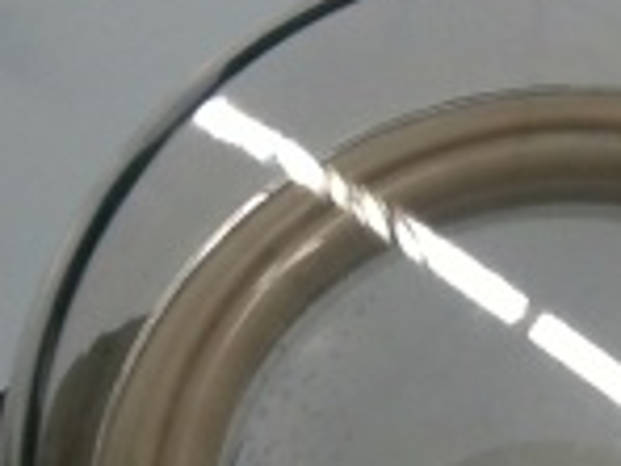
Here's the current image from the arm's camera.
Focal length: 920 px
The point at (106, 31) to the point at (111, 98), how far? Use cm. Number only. 3.8
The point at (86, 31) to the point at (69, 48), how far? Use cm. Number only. 1.0
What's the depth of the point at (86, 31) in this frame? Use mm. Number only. 350
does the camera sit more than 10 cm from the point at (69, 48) Yes.
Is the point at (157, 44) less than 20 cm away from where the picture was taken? No.
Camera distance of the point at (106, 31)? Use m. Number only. 0.349
